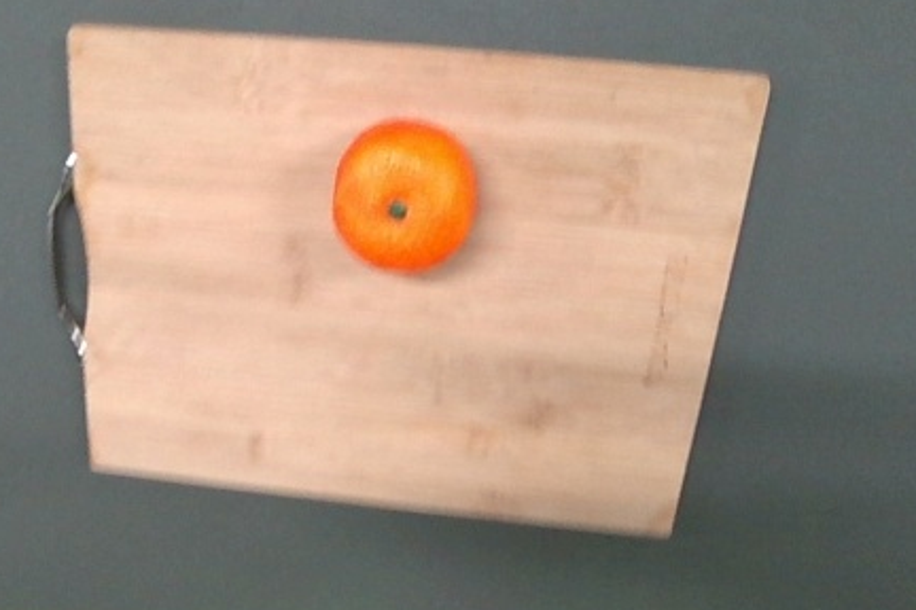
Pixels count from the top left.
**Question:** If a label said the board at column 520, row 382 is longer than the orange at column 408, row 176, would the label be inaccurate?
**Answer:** no

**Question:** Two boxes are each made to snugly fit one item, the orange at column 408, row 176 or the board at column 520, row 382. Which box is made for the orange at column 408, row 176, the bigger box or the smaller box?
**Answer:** the smaller box

